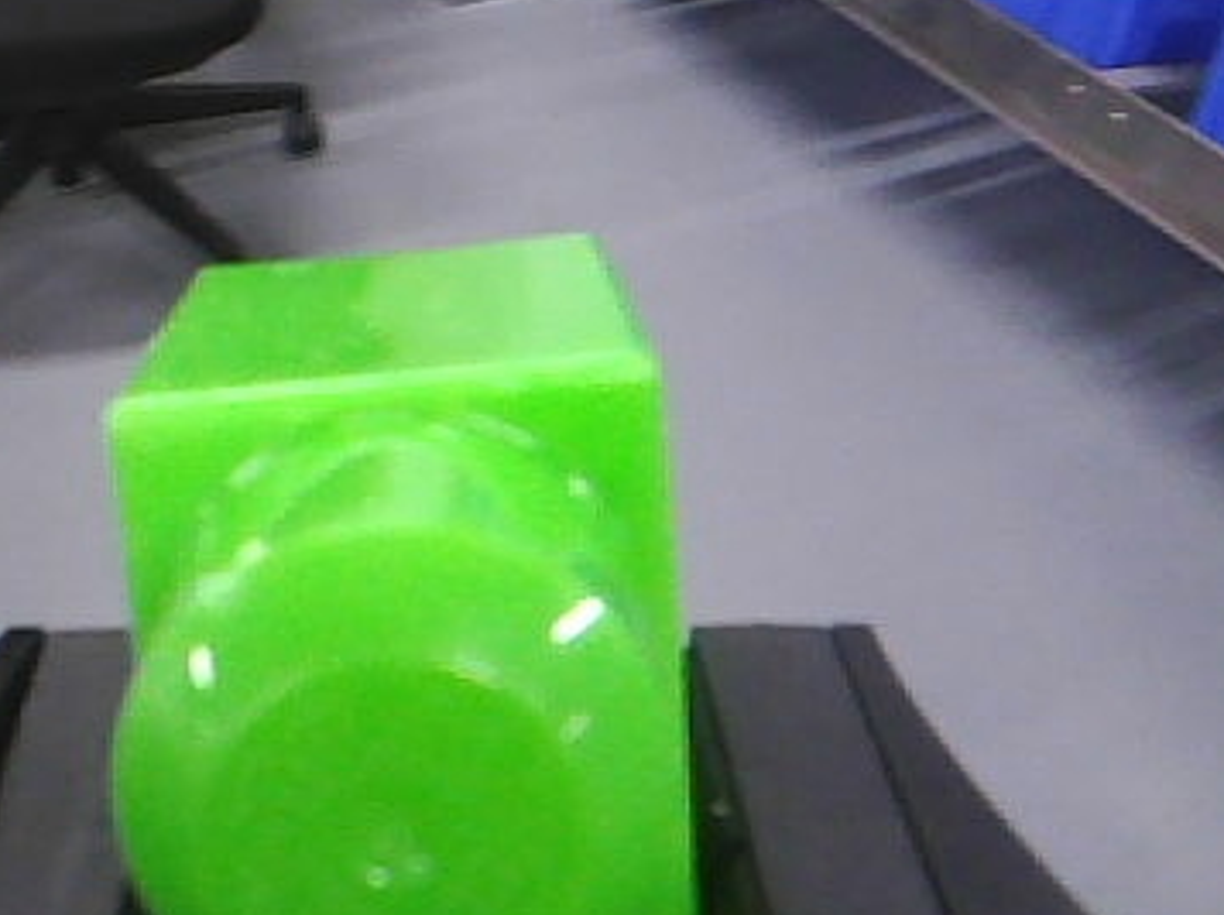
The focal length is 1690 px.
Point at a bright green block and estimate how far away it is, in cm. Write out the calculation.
Position in the image: (406, 813)
Opposite edges: (125, 716), (679, 689)
Span in the image = sqrt((679 - 125)^2 + (716 - 689)^2) = 555 px
True span ≈ 2.9 cm
Depth = focal length * true span / span in the image = 1690 * 2.9 / 555 = 8.8 cm
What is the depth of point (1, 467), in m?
1.72
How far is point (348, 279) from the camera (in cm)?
12.3
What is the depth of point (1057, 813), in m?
1.38
